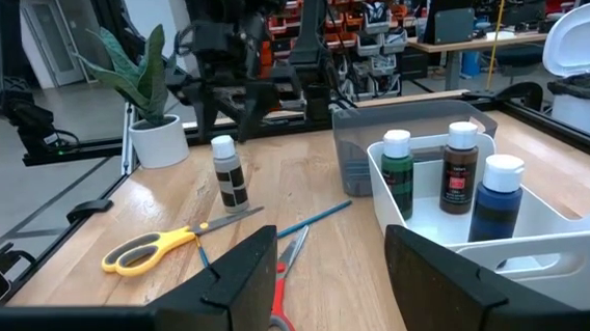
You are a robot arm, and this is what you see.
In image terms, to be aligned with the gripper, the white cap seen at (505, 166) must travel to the left.
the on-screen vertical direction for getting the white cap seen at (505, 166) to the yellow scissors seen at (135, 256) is down
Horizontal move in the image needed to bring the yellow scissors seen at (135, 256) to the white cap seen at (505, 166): right.
